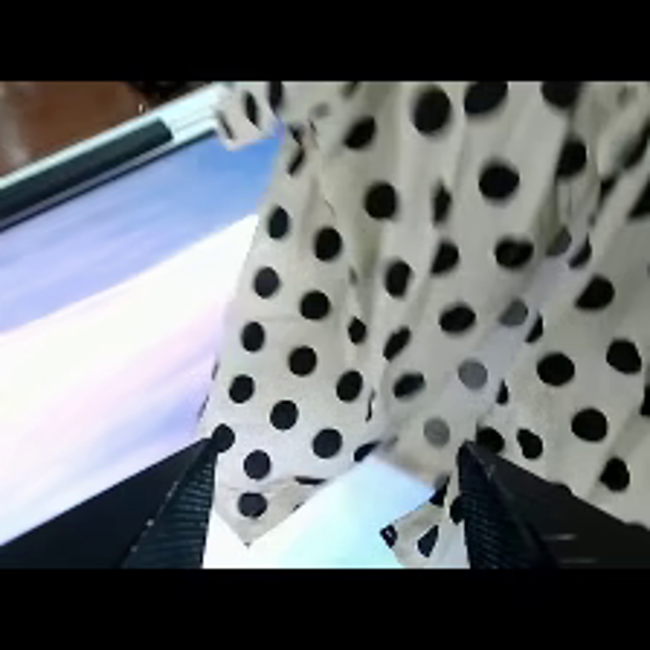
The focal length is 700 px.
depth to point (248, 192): 91.1 centimeters.
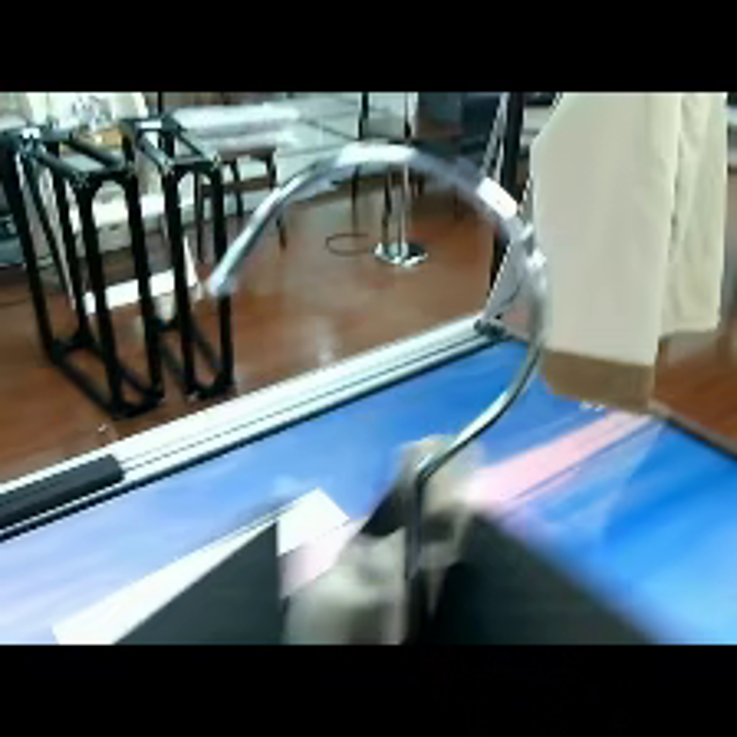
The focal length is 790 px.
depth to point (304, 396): 108.9 centimeters.
